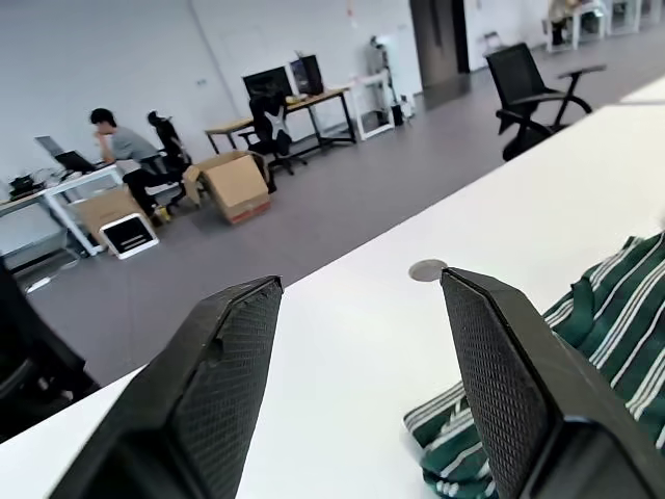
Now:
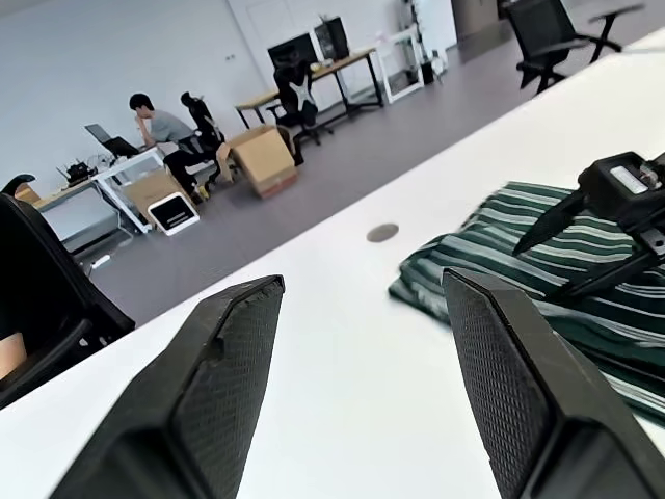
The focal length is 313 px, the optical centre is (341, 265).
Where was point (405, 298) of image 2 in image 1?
hidden
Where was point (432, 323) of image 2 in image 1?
hidden
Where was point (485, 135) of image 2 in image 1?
[500, 178]
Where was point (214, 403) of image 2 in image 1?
on the gripper
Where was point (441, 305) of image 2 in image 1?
hidden
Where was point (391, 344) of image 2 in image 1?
hidden
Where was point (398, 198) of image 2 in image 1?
[423, 237]
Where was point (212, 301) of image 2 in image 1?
on the gripper
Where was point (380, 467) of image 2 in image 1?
out of view
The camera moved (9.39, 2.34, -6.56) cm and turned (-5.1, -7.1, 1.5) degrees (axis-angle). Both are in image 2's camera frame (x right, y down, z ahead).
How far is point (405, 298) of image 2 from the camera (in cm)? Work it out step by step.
In image 1: hidden, so can't triangulate
Estimated depth ~ 35.8 cm
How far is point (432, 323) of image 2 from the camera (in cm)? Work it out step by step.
In image 1: hidden, so can't triangulate
Estimated depth ~ 32.0 cm
